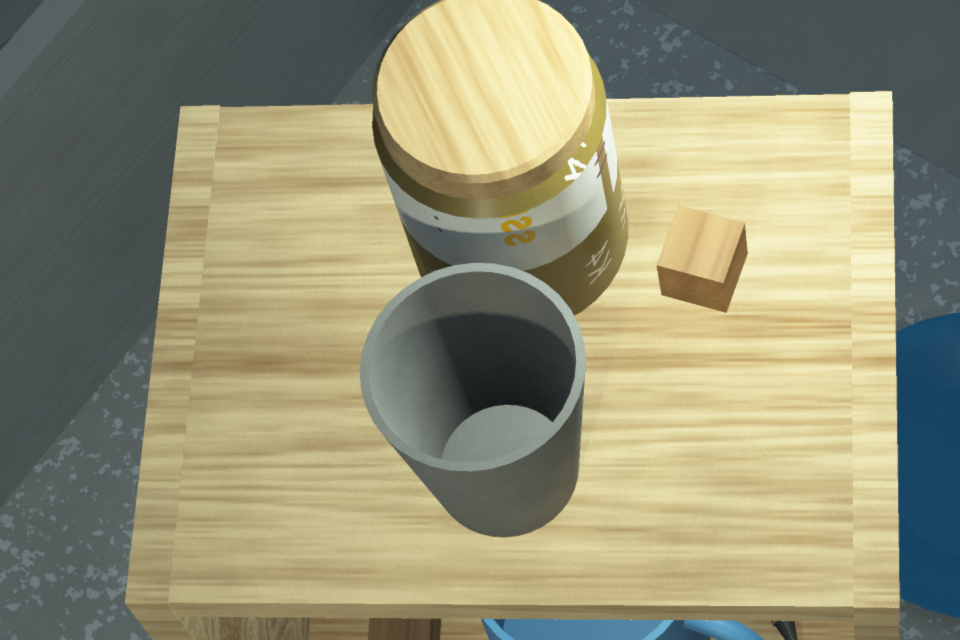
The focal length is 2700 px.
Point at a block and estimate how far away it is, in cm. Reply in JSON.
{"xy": [702, 258], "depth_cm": 91.0}
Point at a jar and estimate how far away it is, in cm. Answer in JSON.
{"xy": [501, 145], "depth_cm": 83.8}
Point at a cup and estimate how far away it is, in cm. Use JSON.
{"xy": [481, 393], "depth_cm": 91.0}
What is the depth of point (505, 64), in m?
0.85
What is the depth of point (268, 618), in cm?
106.1
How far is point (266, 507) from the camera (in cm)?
91.9
